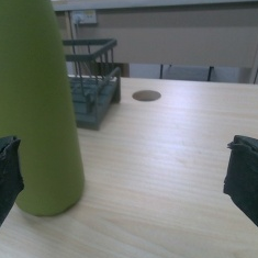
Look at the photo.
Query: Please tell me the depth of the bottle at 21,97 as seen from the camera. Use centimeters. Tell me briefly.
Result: The bottle at 21,97 sits 14.5 cm from the camera.
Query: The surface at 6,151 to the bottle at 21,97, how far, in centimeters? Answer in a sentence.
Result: The actual distance between the surface at 6,151 and the bottle at 21,97 is close to 7.9 cm.
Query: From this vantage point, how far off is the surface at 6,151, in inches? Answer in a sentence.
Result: The distance between the lens and the surface at 6,151 is 3.0 in.
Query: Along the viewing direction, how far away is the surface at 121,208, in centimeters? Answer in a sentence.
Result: From the lens, the surface at 121,208 is about 21.5 cm away.
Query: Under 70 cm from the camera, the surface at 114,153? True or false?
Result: True.
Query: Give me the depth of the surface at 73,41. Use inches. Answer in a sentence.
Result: Seen from the camera, the surface at 73,41 lies at a depth of 14.7 in.
